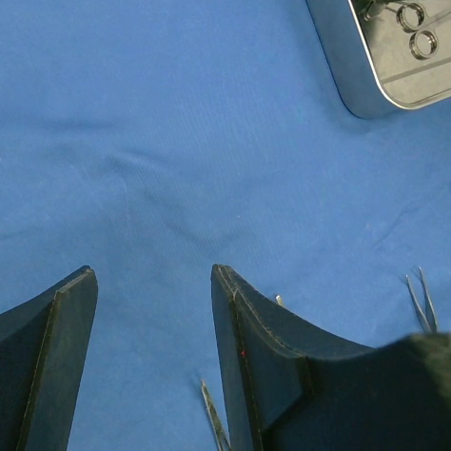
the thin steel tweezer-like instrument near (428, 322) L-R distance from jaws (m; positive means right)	+0.227
